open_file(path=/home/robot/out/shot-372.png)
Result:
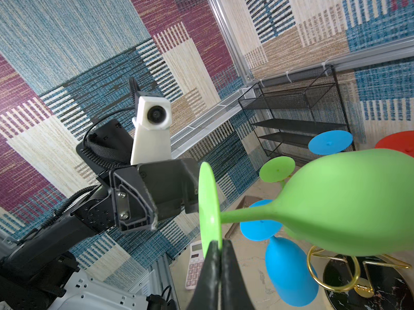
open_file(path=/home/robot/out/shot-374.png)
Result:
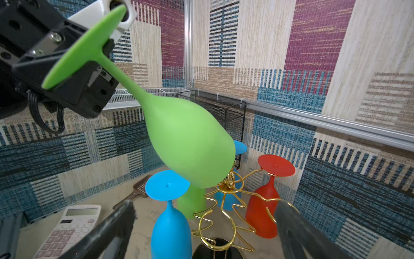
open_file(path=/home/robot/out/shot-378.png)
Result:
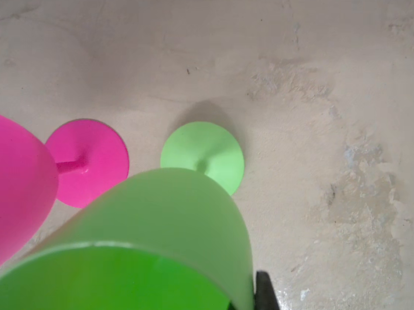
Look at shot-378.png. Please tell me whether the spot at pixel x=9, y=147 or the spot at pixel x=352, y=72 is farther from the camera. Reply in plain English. The spot at pixel x=352, y=72 is the farther one.
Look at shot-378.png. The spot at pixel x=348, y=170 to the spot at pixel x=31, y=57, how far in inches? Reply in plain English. Just about 12.4 in.
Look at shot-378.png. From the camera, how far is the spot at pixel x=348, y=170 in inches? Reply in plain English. Approximately 9.2 in.
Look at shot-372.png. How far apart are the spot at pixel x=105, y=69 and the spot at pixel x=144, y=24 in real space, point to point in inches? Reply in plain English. Best guess: 7.9 in.
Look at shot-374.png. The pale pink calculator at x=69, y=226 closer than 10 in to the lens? no
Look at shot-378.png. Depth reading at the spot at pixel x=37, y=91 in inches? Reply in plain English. 10.0 in from the camera.
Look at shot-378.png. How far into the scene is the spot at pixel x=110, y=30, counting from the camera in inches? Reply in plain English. It's roughly 9.7 in from the lens.
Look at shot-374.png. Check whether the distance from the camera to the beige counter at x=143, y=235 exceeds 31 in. no
